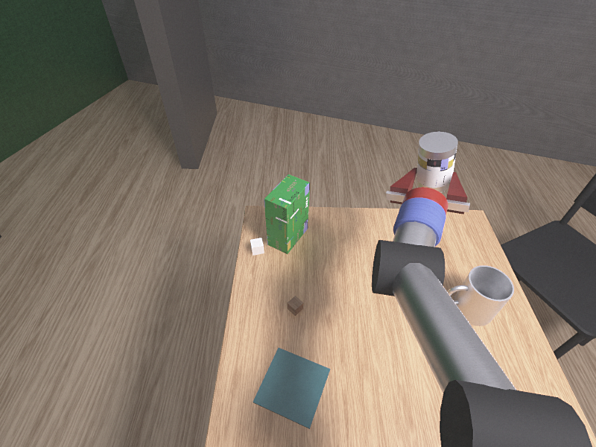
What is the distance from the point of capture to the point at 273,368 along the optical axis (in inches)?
26.38

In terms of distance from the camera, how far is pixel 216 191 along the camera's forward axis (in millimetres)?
2366

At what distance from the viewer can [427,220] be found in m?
0.53

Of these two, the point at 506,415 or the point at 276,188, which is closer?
the point at 506,415

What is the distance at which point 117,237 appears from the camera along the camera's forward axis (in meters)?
2.08

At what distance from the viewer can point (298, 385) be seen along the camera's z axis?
0.65 m

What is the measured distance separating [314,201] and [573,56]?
1.85 metres

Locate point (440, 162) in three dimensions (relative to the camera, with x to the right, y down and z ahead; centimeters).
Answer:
(24.1, -10.3, 59.5)

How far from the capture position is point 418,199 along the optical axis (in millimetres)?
557

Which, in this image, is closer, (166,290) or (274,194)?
(274,194)

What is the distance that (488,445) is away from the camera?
0.27m

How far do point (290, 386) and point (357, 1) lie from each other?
253.9 cm

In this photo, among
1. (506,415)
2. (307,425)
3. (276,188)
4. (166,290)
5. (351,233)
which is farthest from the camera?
(166,290)

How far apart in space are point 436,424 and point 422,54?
2.50m

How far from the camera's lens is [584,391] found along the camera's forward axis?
59.50 inches

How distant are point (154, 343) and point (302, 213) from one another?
3.893 feet

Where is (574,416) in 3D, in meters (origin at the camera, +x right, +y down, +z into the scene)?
(0.218, 0.152, 0.278)
